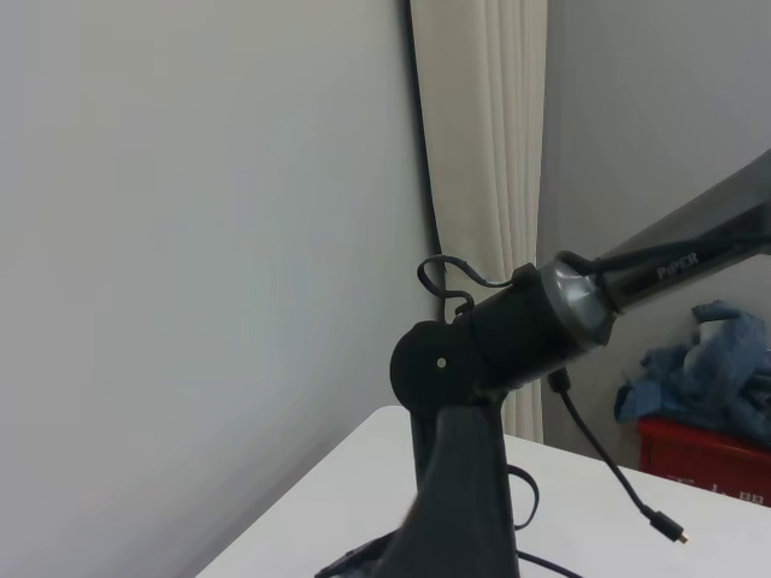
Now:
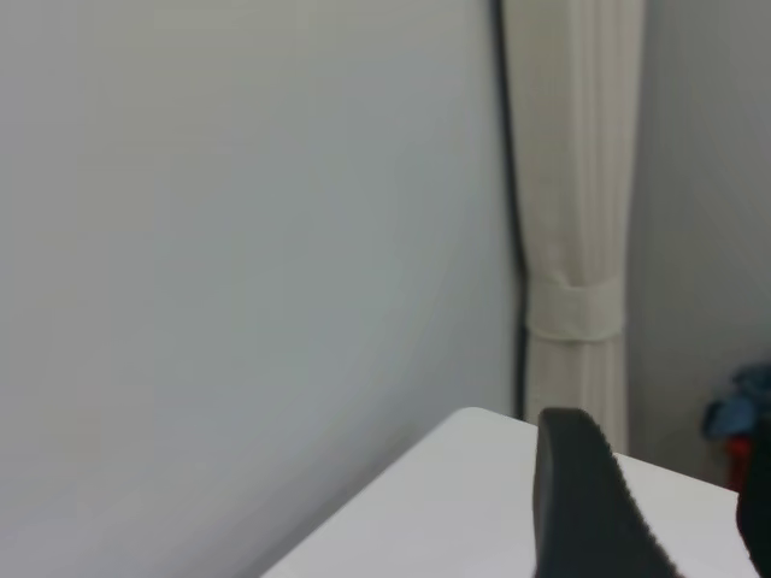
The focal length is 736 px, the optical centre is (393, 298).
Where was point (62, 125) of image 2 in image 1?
out of view
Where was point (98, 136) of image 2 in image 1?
out of view
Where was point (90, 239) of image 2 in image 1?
out of view
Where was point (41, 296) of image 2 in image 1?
out of view
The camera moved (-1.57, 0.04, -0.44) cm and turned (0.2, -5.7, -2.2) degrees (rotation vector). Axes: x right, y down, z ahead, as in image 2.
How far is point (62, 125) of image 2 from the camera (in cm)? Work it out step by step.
Same point in image 1: out of view, so can't triangulate
Depth ≈ 56.0 cm
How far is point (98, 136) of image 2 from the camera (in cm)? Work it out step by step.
Same point in image 1: out of view, so can't triangulate
Depth ≈ 58.5 cm
